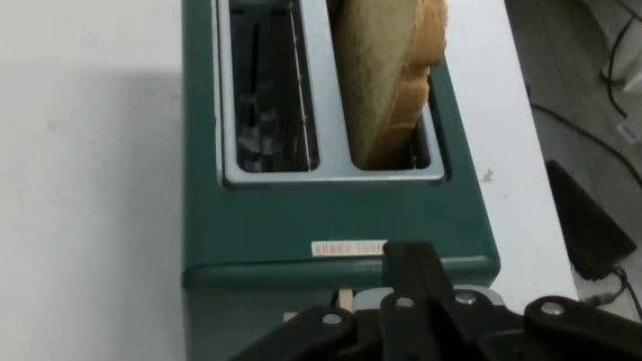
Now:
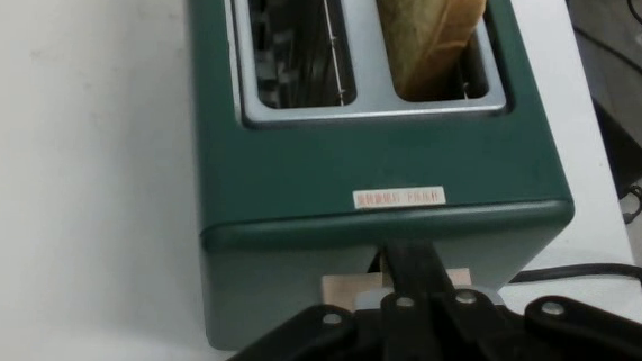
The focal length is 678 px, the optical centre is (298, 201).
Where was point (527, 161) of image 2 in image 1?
[460, 222]
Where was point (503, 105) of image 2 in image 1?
[442, 175]
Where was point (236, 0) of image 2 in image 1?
[223, 84]
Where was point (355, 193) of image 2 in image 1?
[313, 243]
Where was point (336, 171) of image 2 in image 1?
[299, 224]
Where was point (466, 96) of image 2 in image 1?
[414, 167]
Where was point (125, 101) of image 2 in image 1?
[128, 168]
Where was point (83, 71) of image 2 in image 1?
[93, 141]
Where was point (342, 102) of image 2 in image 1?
[309, 169]
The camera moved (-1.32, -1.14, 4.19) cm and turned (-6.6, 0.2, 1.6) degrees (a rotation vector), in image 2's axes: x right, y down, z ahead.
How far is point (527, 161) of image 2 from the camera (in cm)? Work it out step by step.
Match in image 1: (460, 222)
Lens distortion: small
Corrected for the turn = (460, 222) rotated by (6.6, -0.2, -1.6) degrees = (457, 139)
Disparity in x = 457 - 527 = -70 px
Pixels from centre = 457 - 298 = 159 px
Depth = (focal length × move right - pixels from centre × move ahead) / disparity = (678 × (-1.32) - 159 × 4.19) / (-70) = (-894.96 - 666.21) / (-70) = -1561.17 / (-70) = 22.3 cm
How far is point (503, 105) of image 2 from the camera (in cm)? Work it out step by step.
Match in image 1: (442, 175)
Lens distortion: small
Corrected for the turn = (442, 175) rotated by (6.6, -0.2, -1.6) degrees = (439, 92)
Disparity in x = 439 - 503 = -64 px
Pixels from centre = 439 - 298 = 141 px
Depth = (focal length × move right - pixels from centre × move ahead) / disparity = (678 × (-1.32) - 141 × 4.19) / (-64) = (-894.96 - 590.79) / (-64) = -1485.75 / (-64) = 23.2 cm
